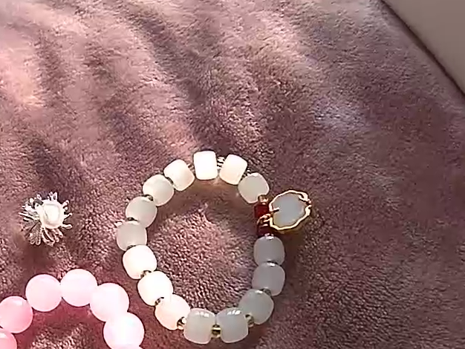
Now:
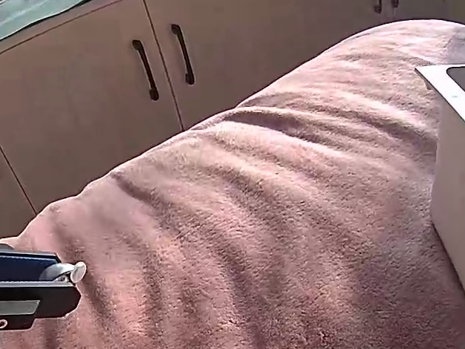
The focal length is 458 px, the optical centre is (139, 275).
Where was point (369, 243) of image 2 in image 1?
[311, 4]
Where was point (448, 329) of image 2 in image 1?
[425, 83]
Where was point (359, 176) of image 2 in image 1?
out of view
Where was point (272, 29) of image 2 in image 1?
out of view
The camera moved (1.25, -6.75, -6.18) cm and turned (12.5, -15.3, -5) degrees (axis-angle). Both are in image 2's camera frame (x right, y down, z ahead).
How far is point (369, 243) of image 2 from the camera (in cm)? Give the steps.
Match in image 1: (311, 4)
Lens distortion: too large to triangulate
Depth by eye ≈ 24.7 cm
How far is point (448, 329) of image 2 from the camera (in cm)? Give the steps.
Match in image 1: (425, 83)
Lens distortion: too large to triangulate
Depth by eye ≈ 19.5 cm
